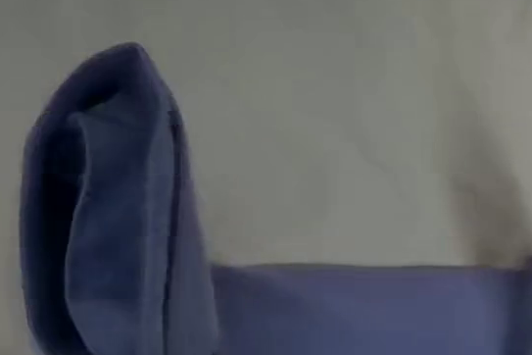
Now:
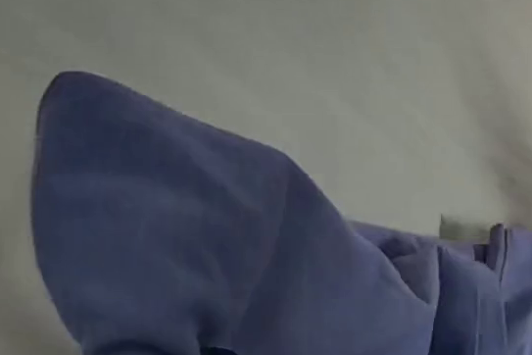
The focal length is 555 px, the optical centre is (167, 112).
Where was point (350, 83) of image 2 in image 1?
[352, 123]
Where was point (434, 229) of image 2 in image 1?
[425, 253]
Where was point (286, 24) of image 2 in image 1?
[302, 71]
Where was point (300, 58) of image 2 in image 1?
[311, 101]
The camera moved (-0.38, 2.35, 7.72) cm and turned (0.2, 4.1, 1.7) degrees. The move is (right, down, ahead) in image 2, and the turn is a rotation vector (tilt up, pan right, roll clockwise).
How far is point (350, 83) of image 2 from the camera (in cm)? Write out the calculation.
Match in image 1: (352, 123)
Lens distortion: too large to triangulate
Estimated depth: about 33.1 cm
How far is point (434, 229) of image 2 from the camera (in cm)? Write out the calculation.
Match in image 1: (425, 253)
Lens distortion: too large to triangulate
Estimated depth: about 29.2 cm
